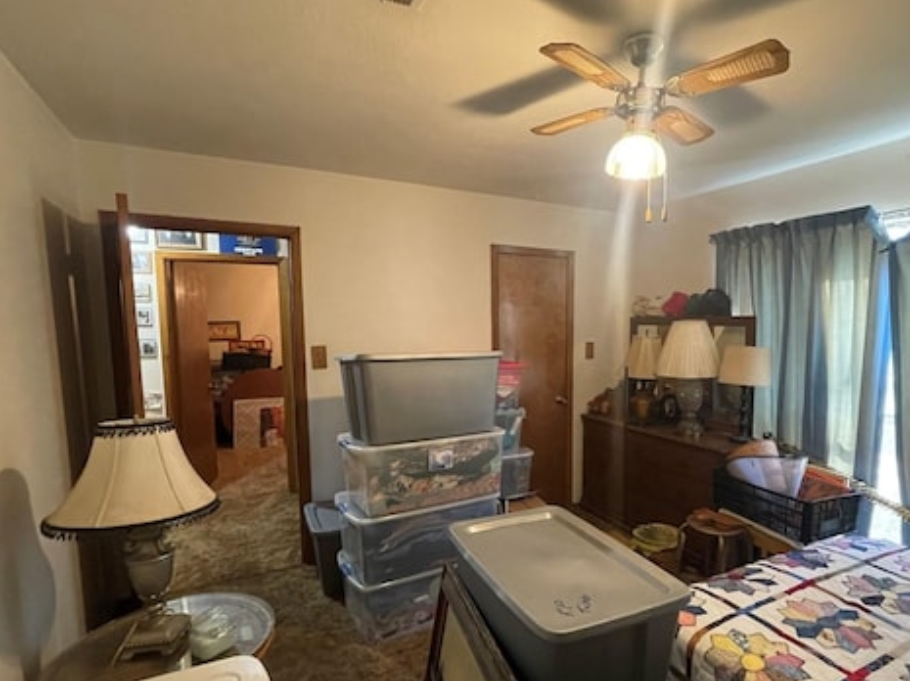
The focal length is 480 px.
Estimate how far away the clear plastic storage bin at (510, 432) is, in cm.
298.6
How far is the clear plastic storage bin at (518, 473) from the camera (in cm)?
302.7
